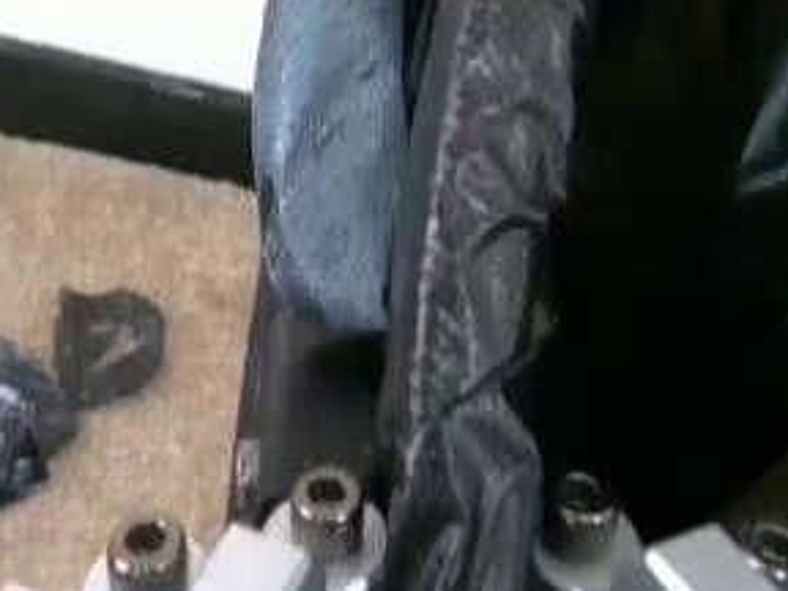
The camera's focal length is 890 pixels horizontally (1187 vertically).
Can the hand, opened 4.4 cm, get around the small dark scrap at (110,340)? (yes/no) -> No.
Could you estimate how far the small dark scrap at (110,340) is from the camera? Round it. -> 0.49 m.
